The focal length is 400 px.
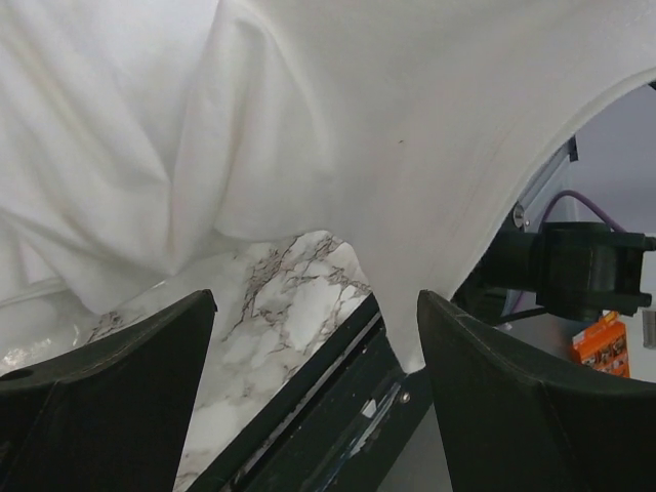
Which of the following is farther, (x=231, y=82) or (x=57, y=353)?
(x=57, y=353)

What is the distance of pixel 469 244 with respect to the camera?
139 millimetres

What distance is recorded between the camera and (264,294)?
265 mm

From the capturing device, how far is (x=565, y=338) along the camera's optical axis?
673 mm

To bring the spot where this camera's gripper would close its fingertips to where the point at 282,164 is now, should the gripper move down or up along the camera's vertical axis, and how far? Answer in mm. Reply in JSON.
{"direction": "up", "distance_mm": 57}

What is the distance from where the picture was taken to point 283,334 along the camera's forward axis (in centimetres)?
27.8

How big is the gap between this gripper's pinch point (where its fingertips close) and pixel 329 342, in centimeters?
17.0

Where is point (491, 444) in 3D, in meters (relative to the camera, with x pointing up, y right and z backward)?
(-0.041, 0.034, -0.084)

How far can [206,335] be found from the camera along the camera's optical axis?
0.469 feet

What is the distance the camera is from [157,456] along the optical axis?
4.08 inches

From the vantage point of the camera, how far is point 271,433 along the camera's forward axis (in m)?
0.283

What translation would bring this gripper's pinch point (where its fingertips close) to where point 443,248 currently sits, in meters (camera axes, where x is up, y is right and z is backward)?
(0.020, 0.047, 0.003)

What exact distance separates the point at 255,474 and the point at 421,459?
201 mm

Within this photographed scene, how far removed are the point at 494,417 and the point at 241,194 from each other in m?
0.138

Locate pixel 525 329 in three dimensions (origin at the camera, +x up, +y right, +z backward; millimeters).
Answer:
(-110, 272, -558)

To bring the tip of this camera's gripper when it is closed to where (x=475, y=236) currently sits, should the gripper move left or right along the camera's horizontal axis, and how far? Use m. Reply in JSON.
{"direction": "right", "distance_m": 0.055}

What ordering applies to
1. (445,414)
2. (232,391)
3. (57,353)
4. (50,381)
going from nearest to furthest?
(50,381), (445,414), (57,353), (232,391)

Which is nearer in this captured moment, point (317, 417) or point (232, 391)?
point (232, 391)

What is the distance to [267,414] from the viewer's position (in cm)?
27.9

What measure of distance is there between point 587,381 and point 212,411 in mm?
226

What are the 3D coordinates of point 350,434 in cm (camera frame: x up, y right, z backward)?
(-15.3, 1.6, -33.3)

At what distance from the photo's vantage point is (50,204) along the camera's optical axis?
16.3 cm

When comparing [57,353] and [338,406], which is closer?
[57,353]

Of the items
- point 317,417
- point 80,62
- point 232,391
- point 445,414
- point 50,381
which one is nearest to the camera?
point 50,381

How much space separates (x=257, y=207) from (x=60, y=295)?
0.335ft

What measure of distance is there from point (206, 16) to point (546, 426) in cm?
24.8

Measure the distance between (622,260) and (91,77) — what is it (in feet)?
1.262
